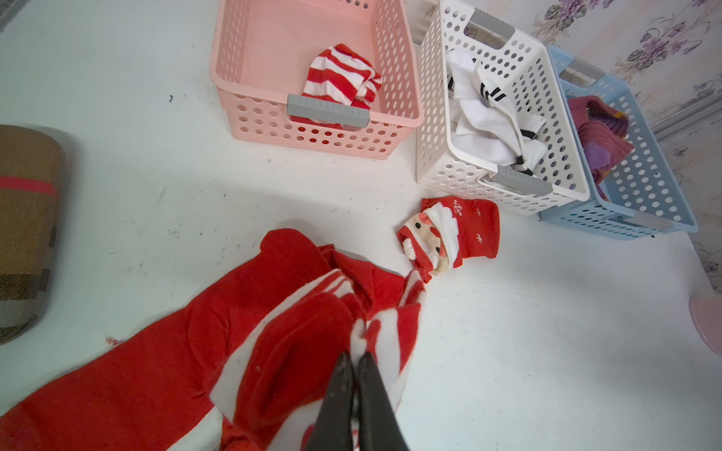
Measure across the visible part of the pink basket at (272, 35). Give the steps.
Actual span ≈ 21.5 cm
Opposite edges: (212, 79), (418, 79)
Span in the image = 418 − 212 = 206 px
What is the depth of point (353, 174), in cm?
32.3
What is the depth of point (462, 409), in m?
0.26
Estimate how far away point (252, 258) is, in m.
0.25
